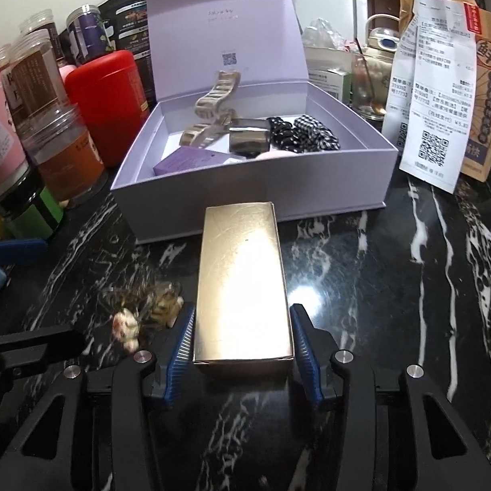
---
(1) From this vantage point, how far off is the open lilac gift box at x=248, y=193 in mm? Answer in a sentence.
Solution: Along the camera's viewing axis, the open lilac gift box at x=248, y=193 is 174 millimeters out.
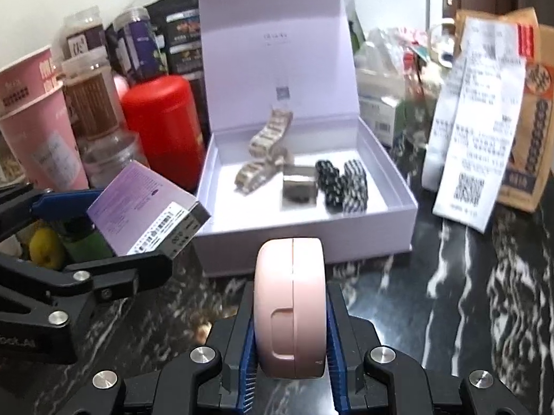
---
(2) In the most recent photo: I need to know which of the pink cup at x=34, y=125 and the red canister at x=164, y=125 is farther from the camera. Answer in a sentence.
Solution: Of the pink cup at x=34, y=125 and the red canister at x=164, y=125, the one sitting further away is the red canister.
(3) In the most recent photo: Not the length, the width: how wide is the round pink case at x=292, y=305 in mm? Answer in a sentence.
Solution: A gripper closing on the round pink case at x=292, y=305 needs an opening of about 21 millimeters.
